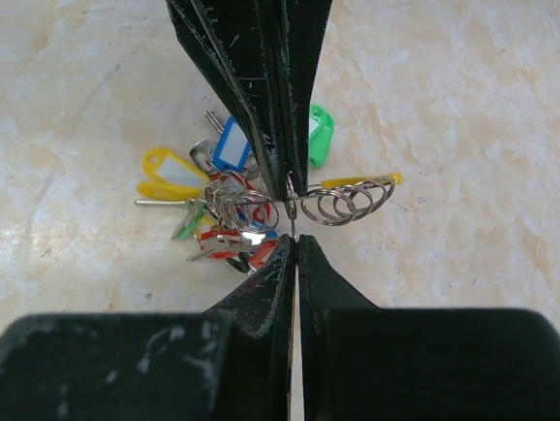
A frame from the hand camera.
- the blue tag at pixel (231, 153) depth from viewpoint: 10.4 in
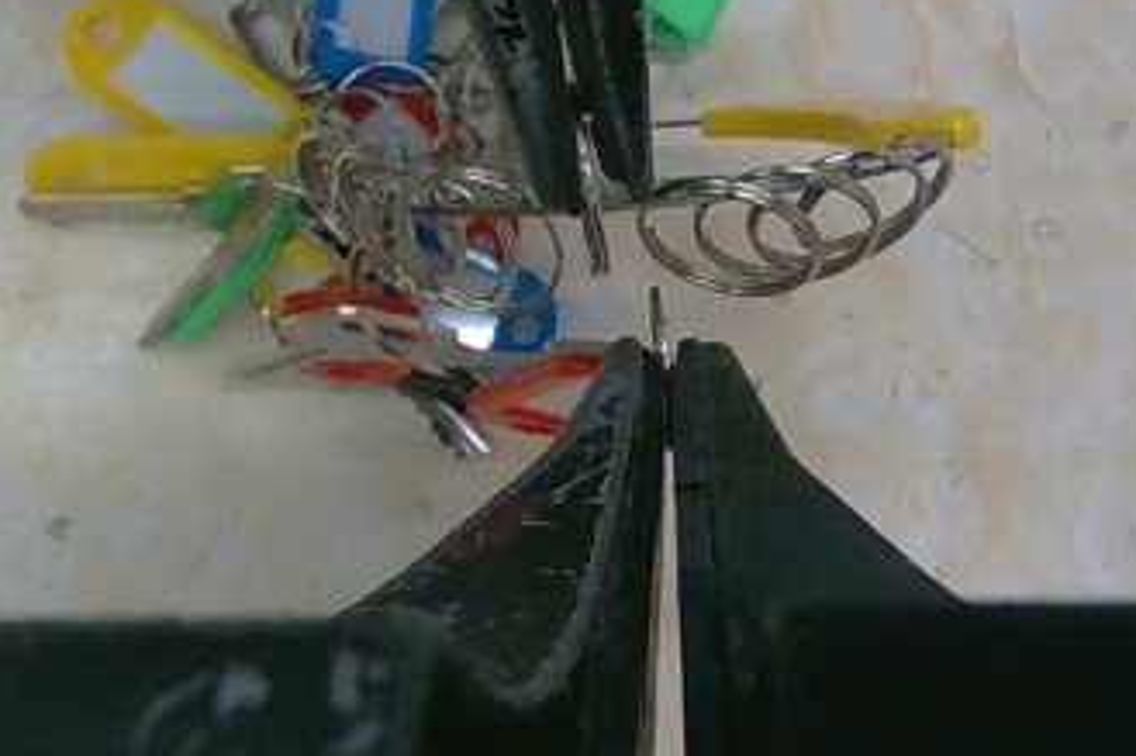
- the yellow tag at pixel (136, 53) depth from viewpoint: 9.9 in
